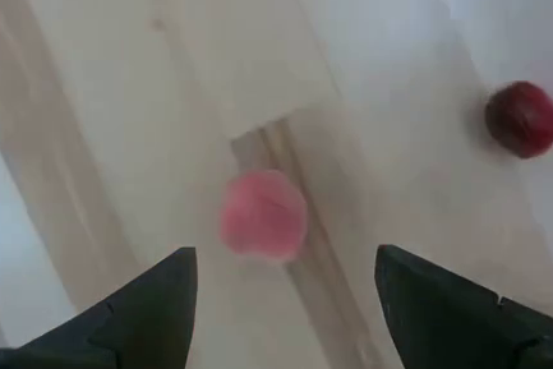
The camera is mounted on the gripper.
Horizontal move in the image needed to bring the dark red cherry to the pink fruit at <263, 213>: left.
Along the image's vertical axis, the pink fruit at <263, 213> is displaced from the dark red cherry in this direction: down.
